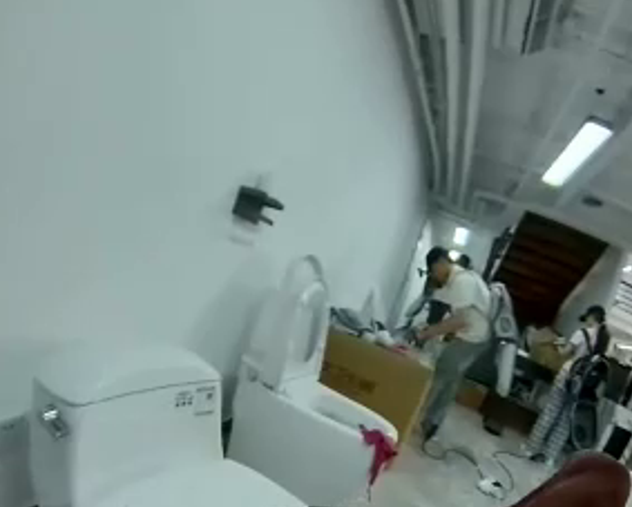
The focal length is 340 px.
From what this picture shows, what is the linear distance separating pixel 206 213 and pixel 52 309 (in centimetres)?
54.7

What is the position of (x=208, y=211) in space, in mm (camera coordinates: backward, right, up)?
(-1085, -341, 143)

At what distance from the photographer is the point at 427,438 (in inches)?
89.88

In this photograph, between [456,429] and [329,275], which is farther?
[456,429]

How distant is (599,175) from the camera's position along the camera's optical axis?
9.603 feet

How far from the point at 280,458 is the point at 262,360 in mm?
408

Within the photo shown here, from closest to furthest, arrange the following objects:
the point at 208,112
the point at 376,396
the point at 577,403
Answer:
the point at 208,112 → the point at 376,396 → the point at 577,403

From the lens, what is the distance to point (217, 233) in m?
1.147

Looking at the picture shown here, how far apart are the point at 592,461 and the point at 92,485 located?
2.282 ft

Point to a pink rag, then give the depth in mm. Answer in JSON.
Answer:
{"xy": [380, 454], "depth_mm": 1057}

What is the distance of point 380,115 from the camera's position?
2.284 m

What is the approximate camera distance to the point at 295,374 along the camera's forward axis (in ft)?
4.376

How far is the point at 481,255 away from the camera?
490.8 cm

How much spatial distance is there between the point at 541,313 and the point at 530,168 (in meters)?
2.252

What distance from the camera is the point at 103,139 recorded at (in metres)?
0.711

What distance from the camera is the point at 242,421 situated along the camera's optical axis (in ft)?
4.102

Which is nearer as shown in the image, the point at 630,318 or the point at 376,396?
the point at 376,396

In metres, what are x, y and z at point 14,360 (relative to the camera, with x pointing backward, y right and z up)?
(-0.571, -0.666, -0.196)
